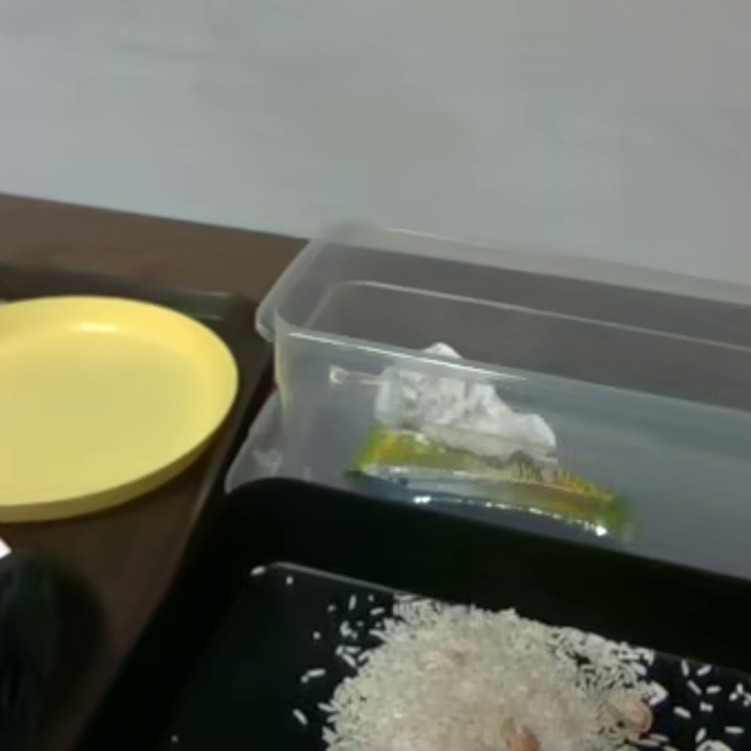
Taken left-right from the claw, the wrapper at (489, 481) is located 4.3 centimeters right.
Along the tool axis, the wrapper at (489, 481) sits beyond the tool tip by 21.5 centimeters.
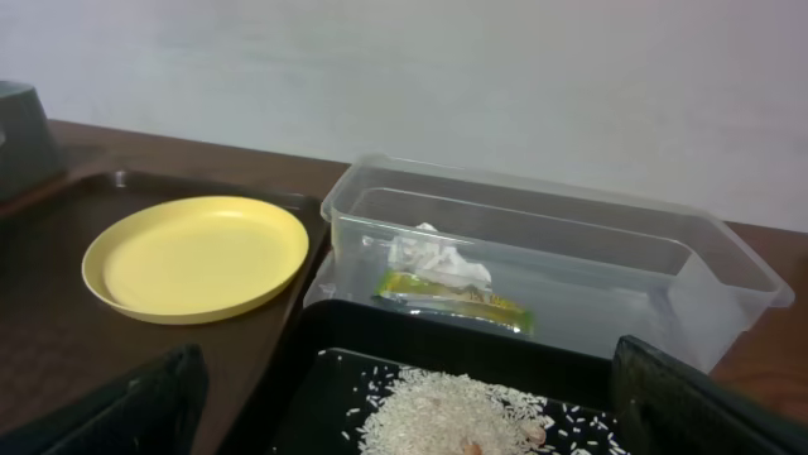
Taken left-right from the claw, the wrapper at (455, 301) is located 4.4 centimeters right.
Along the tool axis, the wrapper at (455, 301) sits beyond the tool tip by 21.0 centimeters.
